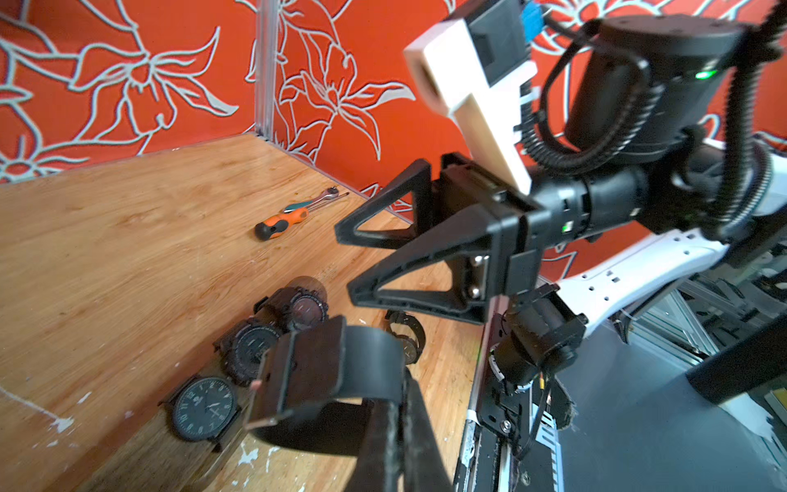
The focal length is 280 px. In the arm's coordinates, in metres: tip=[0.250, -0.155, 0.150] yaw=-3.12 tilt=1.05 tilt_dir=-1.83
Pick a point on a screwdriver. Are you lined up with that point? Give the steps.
Screwdriver: at (271, 228)
Spot straight below the gripper: (398, 393)
Error right in the image ≈ -0.067 m
Error up in the image ≈ 0.242 m
Image right, in the arm's axes = (cos(yaw), sin(yaw)) = (cos(-3.12), sin(-3.12)) = (-1.000, -0.022)
Image up, in the arm's axes = (-sin(yaw), cos(yaw)) = (0.022, -1.000)
Move = error right · image right + error up · image up = -0.067 · (-1.000, -0.022) + 0.242 · (0.022, -1.000) = (0.072, -0.241) m
Goal = tip + move = (0.250, -0.155) + (0.072, -0.241) = (0.322, -0.396) m
Distance to move = √(0.072² + (-0.241)²) = 0.252 m
Lined up (within 0.02 m)? 0.252 ≥ 0.02, so no
